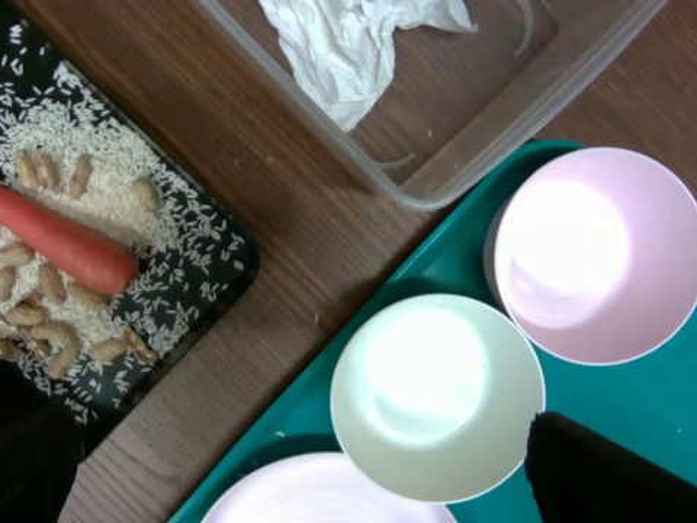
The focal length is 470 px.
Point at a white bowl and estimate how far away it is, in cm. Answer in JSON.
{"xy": [437, 397], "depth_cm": 29.7}
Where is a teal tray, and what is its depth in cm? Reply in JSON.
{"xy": [675, 404], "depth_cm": 30.8}
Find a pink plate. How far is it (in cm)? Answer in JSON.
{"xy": [311, 488], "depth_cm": 30.6}
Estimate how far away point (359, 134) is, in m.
0.296
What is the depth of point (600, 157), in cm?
25.9
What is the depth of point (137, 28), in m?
0.293
